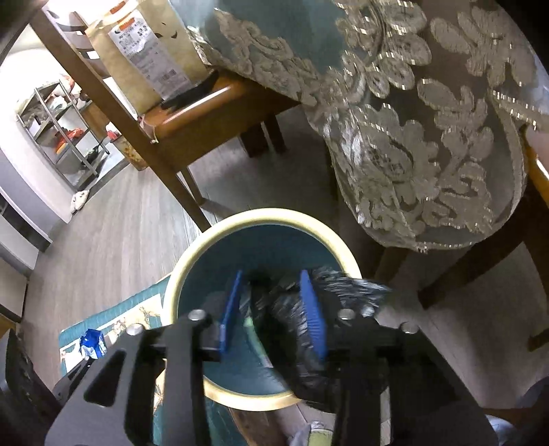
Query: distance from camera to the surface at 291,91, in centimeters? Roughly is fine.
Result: 20 cm
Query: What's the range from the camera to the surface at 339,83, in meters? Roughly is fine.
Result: 0.11 m
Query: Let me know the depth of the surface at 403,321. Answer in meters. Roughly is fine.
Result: 0.37 m
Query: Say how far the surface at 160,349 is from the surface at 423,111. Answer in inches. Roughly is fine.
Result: 6 in
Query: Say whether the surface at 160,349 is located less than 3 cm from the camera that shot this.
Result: no
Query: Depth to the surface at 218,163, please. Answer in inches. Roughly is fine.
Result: 35 in
